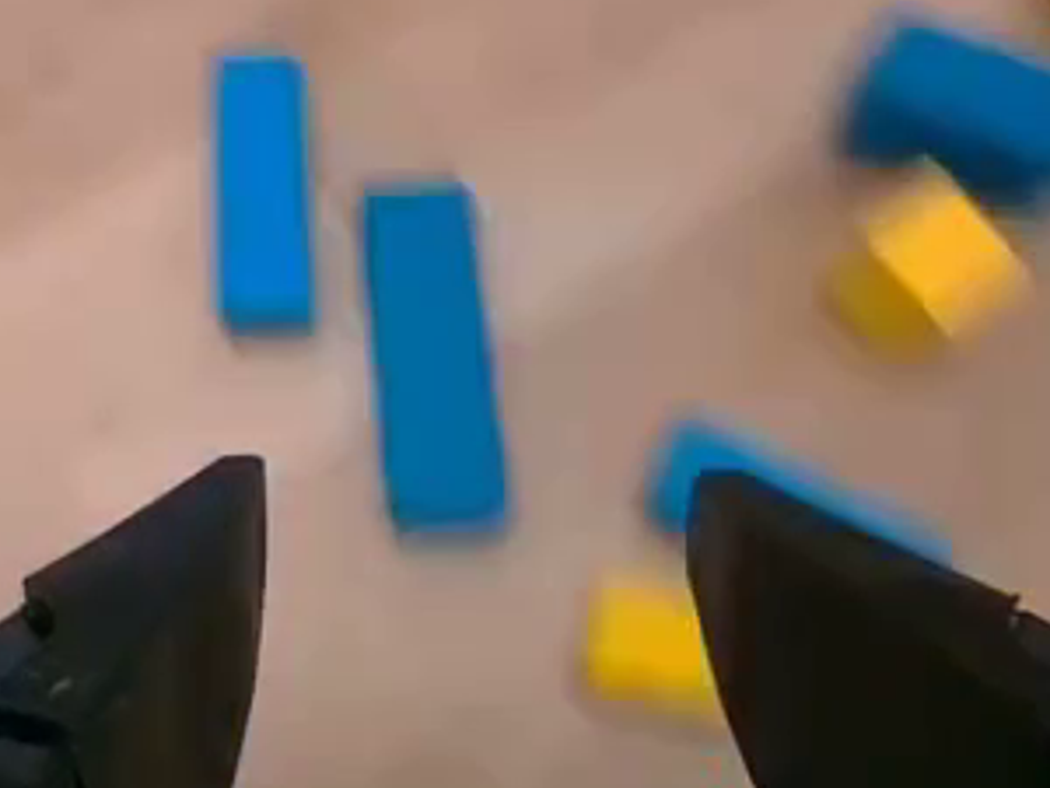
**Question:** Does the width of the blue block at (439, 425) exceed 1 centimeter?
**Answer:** yes

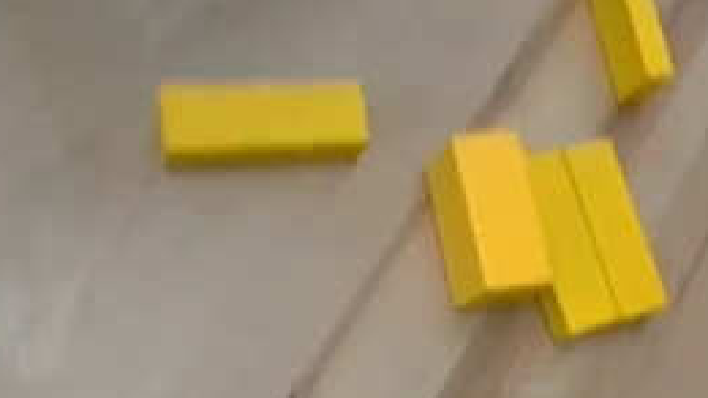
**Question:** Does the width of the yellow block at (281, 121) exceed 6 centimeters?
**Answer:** no

